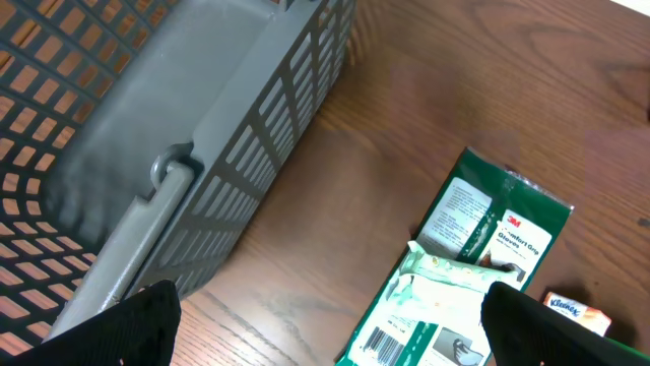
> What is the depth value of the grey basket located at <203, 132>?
14 centimetres
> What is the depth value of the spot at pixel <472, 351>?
35 centimetres
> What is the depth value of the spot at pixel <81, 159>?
40 centimetres
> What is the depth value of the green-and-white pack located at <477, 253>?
37 centimetres
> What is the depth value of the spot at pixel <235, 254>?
39 centimetres
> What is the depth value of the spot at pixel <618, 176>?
40 centimetres
